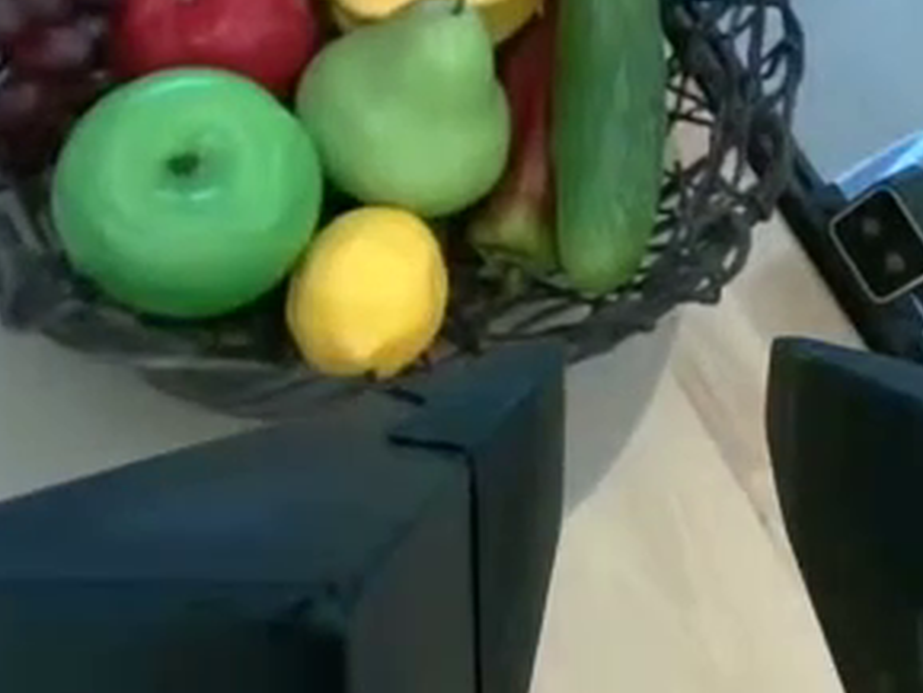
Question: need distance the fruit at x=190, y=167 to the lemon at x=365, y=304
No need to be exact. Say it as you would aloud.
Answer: seven centimetres

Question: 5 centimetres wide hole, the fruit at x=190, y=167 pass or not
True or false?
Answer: false

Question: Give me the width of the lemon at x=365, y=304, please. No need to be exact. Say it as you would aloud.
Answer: five centimetres

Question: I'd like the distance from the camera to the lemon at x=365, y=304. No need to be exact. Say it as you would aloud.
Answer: thirty-two centimetres

